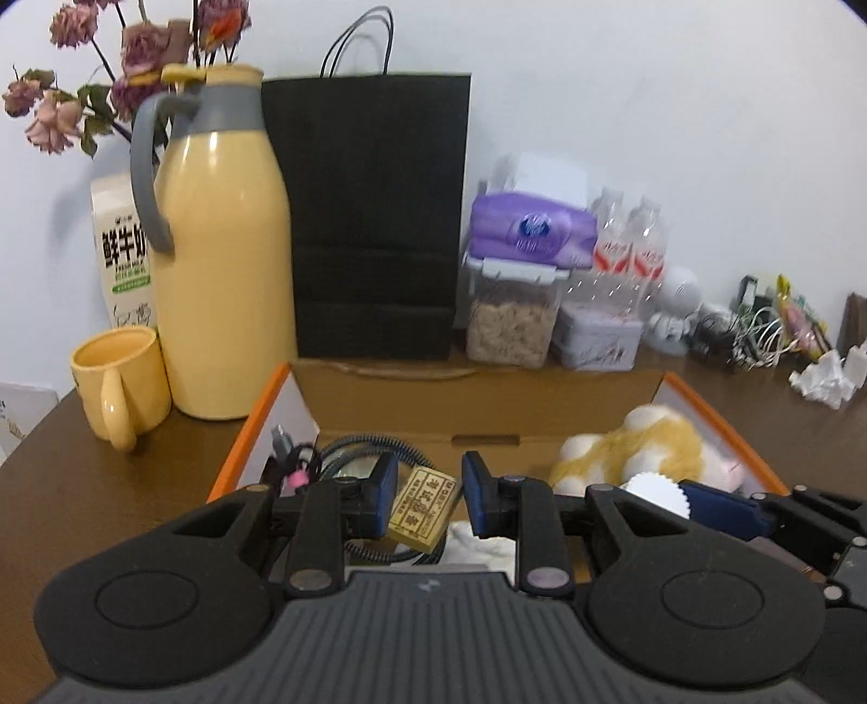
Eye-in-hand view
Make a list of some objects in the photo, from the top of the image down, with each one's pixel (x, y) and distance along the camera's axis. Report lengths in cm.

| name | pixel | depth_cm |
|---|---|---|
| black paper bag | [372, 167] | 38.7 |
| yellow thermos jug | [211, 199] | 25.8 |
| purple tissue pack | [518, 226] | 39.6 |
| plastic water bottle | [646, 232] | 50.6 |
| milk carton | [121, 243] | 32.9 |
| plastic water bottle | [613, 248] | 49.8 |
| clear plastic container | [626, 293] | 52.9 |
| clear plastic container | [515, 305] | 43.7 |
| yellow mug | [120, 375] | 25.9 |
| cardboard storage box | [519, 420] | 33.1 |
| plush toy | [651, 438] | 19.3 |
| crumpled white tissue | [498, 554] | 21.6 |

